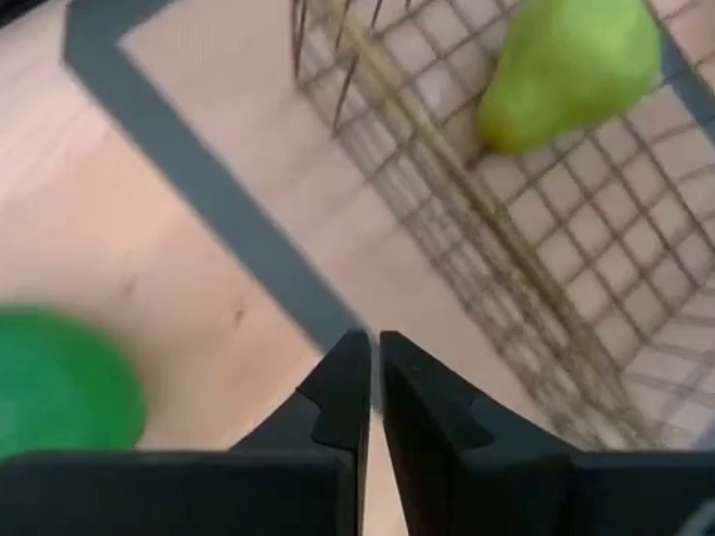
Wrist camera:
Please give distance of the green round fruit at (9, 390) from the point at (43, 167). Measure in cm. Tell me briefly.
About 10.9cm apart.

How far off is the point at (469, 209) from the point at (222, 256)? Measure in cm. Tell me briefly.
Best guess: 13.2cm.

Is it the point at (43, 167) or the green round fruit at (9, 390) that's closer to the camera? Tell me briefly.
The green round fruit at (9, 390) is nearer the lens.

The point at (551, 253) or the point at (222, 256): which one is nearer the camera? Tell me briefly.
The closer one is the point at (222, 256).

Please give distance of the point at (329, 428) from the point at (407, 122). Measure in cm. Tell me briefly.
Approximately 21.9cm.

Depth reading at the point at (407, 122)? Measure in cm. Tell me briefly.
Around 25.7cm.

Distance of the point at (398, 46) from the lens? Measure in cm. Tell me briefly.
26.0cm.

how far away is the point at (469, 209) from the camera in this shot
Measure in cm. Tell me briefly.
It's roughly 26.3cm from the lens.

